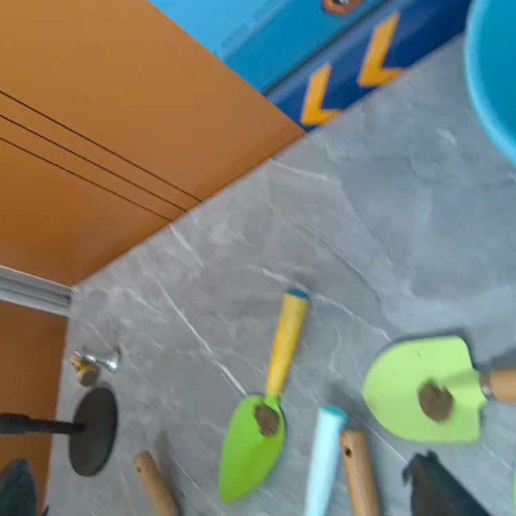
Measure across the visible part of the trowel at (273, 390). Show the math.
Real size ≈ 17.8 cm
Edge pixels: (227, 501), (300, 330)
Size in pixels = √((300 − 227)² + (501 − 330)²) = 186 px
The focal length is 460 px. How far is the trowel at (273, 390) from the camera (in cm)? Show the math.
Depth = focal length × real size / size in pixels = 460 × 17.8 / 186 = 44.0 cm
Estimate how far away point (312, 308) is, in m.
0.489
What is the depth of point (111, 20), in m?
0.465
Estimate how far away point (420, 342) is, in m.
0.388
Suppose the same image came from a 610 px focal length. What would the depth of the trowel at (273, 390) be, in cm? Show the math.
Depth = focal length × real size / size in pixels = 610 × 17.8 / 186 = 58.4 cm
